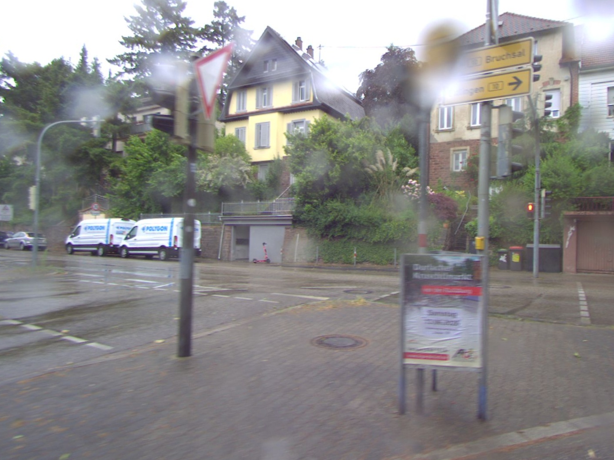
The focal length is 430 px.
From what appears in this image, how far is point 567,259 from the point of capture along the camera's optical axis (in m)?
17.6

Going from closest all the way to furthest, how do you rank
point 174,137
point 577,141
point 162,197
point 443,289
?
1. point 443,289
2. point 174,137
3. point 577,141
4. point 162,197

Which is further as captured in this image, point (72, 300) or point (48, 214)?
point (48, 214)

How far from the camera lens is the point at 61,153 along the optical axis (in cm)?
3764

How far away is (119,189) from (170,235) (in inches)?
541

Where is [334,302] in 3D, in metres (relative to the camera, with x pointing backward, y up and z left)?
(-8.37, -1.36, -0.53)

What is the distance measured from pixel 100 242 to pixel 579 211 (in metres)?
27.8

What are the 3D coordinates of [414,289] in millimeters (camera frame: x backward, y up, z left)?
(-3377, -453, -858)

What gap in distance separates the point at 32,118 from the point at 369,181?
1262 inches

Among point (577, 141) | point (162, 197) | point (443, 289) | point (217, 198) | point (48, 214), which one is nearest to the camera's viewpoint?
point (443, 289)

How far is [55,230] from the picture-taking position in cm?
3914

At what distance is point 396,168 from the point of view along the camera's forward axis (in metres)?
29.5

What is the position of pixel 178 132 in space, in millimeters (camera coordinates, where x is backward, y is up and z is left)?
(-4802, 1047, 1427)

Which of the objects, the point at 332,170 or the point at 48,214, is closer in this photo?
the point at 332,170

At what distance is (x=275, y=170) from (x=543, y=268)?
2057 centimetres

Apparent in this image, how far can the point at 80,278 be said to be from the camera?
1278 centimetres

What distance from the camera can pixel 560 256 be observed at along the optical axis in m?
17.7

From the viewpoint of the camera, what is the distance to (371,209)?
22.8m

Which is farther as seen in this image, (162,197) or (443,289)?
(162,197)

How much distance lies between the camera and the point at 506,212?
19295 millimetres

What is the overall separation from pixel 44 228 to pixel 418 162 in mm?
34234

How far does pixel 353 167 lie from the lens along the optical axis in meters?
24.9

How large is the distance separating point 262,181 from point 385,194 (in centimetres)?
1175
